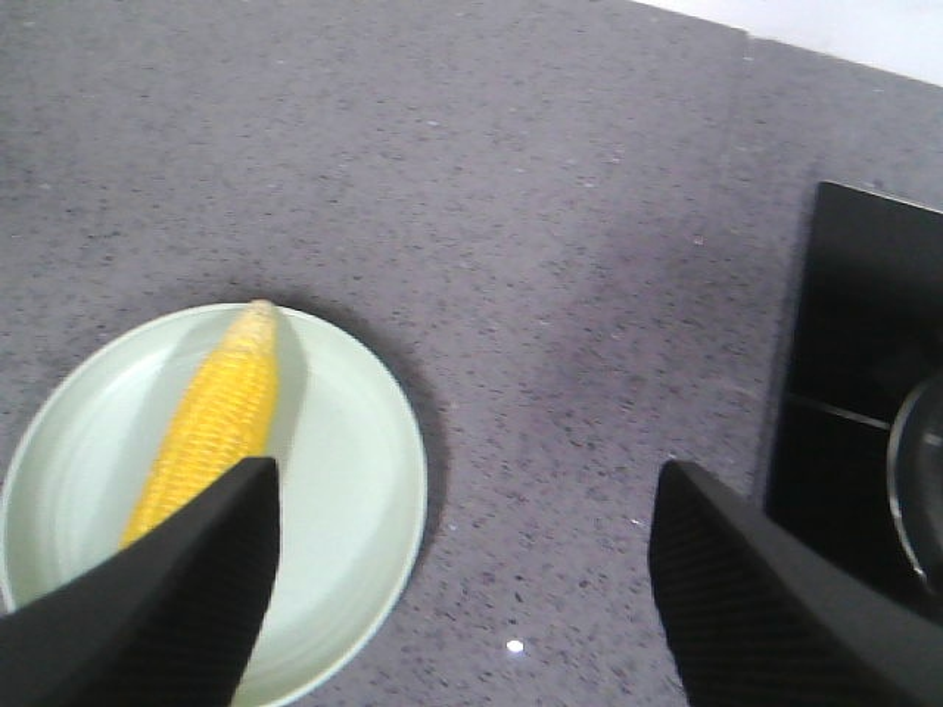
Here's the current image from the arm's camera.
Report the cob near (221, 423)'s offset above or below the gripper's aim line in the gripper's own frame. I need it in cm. down 8.9 cm
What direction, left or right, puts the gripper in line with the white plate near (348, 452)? left
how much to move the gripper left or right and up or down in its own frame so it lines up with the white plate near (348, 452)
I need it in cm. left 6.0 cm, down 12.0 cm
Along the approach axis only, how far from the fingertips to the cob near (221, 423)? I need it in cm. roughly 19.9 cm
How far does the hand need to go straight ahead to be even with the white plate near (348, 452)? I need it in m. roughly 0.223 m
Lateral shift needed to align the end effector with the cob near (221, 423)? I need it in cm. left 11.3 cm
